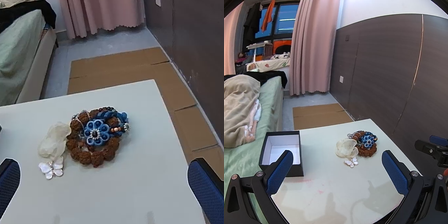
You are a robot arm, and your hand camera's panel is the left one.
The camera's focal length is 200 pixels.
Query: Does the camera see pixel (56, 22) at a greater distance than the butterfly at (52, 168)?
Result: Yes
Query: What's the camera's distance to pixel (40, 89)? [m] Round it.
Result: 1.04 metres
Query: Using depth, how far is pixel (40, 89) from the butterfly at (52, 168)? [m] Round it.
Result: 0.83 metres
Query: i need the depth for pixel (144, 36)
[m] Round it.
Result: 1.62 metres
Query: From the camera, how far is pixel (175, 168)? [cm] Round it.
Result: 26 centimetres
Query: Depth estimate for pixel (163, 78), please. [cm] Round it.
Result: 116 centimetres
